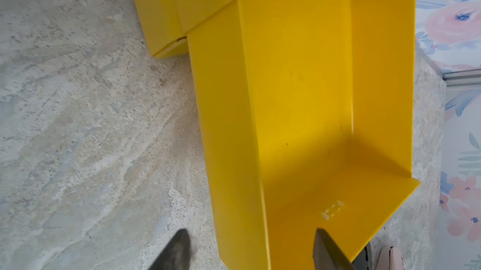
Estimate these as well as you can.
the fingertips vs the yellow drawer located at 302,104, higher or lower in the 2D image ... lower
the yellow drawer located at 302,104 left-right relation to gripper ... right
